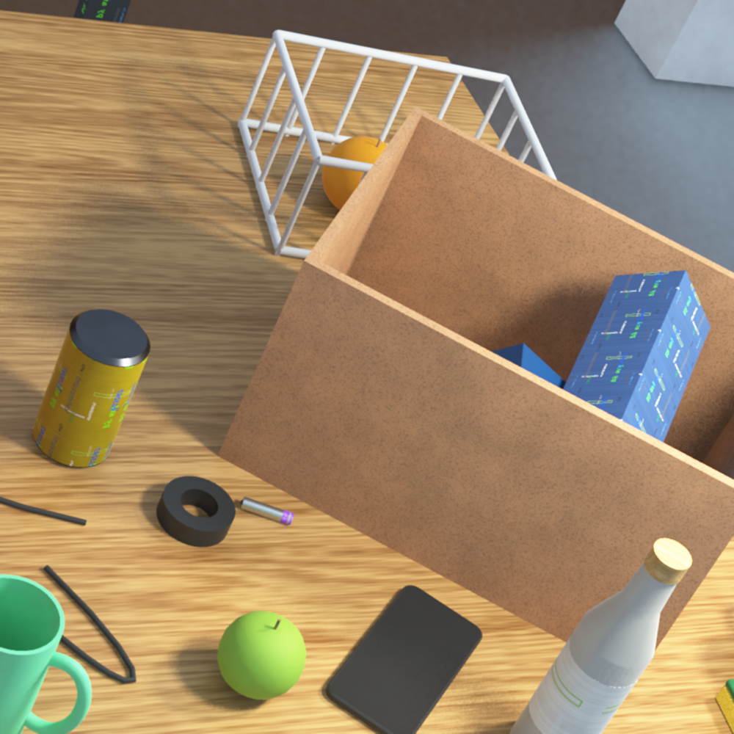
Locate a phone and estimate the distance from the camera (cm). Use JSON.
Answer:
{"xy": [404, 663], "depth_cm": 161.3}

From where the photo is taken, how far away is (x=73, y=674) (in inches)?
53.80

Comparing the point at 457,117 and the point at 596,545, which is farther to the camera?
the point at 457,117

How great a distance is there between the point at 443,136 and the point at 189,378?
31.7cm

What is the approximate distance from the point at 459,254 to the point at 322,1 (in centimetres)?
254.1

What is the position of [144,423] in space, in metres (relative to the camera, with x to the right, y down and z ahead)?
(-0.189, 0.048, 1.724)

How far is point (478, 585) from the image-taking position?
5.612ft

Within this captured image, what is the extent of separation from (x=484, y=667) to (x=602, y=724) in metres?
0.134

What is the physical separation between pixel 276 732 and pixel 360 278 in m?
0.556

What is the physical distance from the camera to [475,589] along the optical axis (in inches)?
67.46

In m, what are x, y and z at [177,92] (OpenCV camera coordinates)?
(-0.198, -0.288, 2.129)

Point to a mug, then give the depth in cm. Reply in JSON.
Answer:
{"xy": [27, 670], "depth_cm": 135.1}

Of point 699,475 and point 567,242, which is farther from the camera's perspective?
point 567,242

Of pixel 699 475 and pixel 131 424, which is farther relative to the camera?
pixel 131 424

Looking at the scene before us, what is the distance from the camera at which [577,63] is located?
4548mm

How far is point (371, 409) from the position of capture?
165.1 cm

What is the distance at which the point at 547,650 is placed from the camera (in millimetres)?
1696

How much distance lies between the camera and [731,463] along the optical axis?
5.719ft

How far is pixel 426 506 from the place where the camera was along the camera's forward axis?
1685 mm
